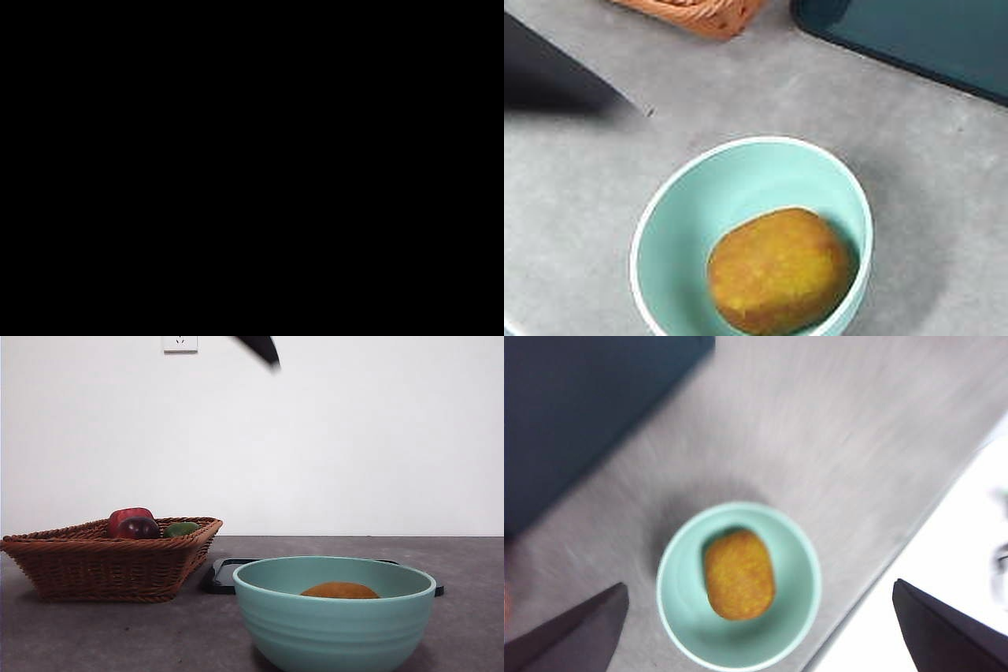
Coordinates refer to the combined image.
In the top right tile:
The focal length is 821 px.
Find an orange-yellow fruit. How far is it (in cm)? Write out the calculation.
Position in the image: (780, 271)
Edges: (715, 302), (846, 242)
Apparent size = sqrt((846 - 715)^2 + (302 - 242)^2) = 144 px
True size ≈ 6.9 cm
Distance from the camera = focal length * true size / apparent size = 821 * 6.9 / 144 = 39.3 cm
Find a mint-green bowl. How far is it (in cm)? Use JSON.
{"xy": [669, 278], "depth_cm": 41.5}
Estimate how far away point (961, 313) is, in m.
0.398
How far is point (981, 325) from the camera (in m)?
0.392
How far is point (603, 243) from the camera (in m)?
0.482
